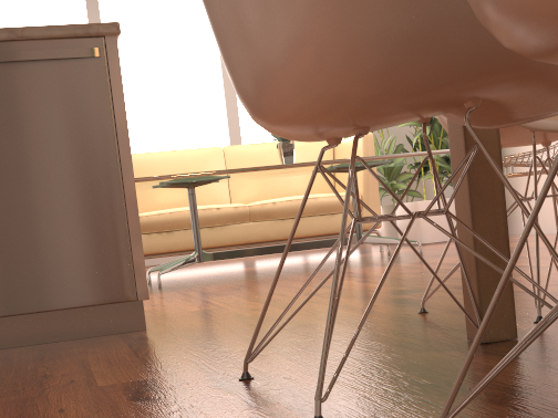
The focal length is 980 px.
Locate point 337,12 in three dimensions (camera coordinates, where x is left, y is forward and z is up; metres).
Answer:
(-0.08, 1.36, 0.27)

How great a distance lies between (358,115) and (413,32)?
0.15 m

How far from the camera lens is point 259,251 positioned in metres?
5.43

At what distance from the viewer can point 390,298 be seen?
3.09 meters

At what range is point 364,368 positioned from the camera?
1.75 metres

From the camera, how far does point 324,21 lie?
1371mm

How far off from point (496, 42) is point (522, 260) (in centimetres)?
291

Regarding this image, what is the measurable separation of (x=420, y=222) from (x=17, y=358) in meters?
4.65

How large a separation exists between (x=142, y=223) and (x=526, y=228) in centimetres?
521

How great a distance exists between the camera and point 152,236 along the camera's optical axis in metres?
6.17

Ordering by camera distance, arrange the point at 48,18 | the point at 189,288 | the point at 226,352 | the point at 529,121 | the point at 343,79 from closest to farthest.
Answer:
the point at 343,79 → the point at 529,121 → the point at 226,352 → the point at 189,288 → the point at 48,18

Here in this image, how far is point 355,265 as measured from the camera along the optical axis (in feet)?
16.9

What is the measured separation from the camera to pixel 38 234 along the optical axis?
283 centimetres

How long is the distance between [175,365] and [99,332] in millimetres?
863

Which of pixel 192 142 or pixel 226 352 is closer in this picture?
pixel 226 352

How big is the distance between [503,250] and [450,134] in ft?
0.83

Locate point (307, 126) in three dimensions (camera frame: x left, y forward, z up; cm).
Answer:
(-4, 150, 12)

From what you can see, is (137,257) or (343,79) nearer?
(343,79)

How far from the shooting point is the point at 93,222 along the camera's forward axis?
2866 mm

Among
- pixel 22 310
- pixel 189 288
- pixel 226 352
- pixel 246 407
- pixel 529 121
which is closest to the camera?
pixel 246 407

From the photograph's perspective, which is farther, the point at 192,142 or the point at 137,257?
the point at 192,142

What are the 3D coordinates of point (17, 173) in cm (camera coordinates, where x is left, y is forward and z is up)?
(74, 282, 10)

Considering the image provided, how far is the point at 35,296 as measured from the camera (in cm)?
282
